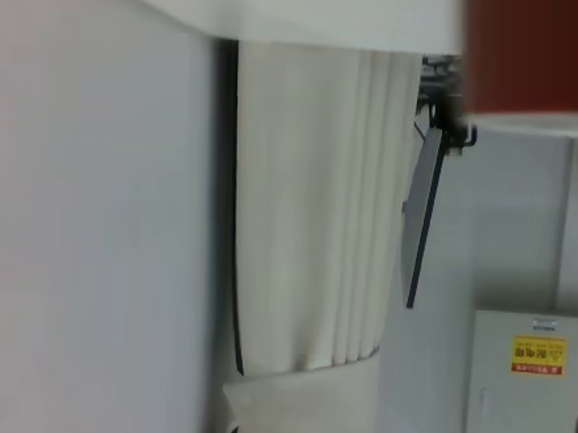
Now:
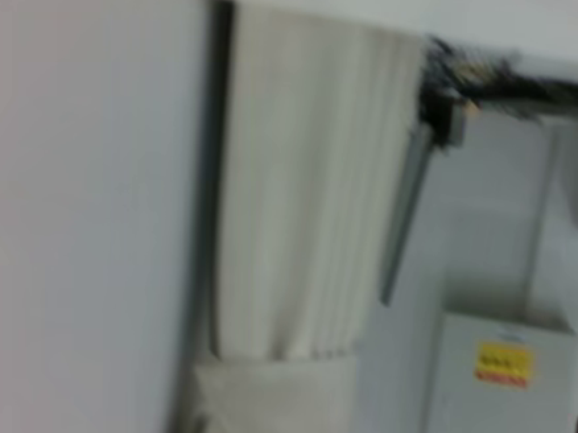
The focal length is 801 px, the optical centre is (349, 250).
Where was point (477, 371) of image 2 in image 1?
[511, 364]
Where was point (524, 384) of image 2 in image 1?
[561, 373]
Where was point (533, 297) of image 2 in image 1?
[563, 286]
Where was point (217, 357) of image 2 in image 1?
[242, 374]
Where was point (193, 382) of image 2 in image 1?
[222, 398]
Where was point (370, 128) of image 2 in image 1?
[370, 144]
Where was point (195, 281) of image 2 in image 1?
[216, 302]
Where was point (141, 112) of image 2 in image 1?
[149, 152]
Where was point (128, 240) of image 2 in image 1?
[147, 272]
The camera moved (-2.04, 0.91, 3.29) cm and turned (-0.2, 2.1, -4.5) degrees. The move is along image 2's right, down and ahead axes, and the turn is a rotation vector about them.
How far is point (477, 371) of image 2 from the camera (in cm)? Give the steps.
Same point in image 1: (511, 364)
Lens distortion: small
Without the rotation = (511, 364) rotated by (0.2, -2.1, 4.5) degrees = (471, 372)
Shift in x = 471 - 477 = -6 px, too small to triangulate
Depth by eye ≈ 360.0 cm
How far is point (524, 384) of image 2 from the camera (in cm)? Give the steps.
Same point in image 1: (561, 373)
Lens distortion: small
Without the rotation = (561, 373) rotated by (0.2, -2.1, 4.5) degrees = (520, 384)
Shift in x = 520 - 524 = -4 px, too small to triangulate
Depth by eye ≈ 357.8 cm
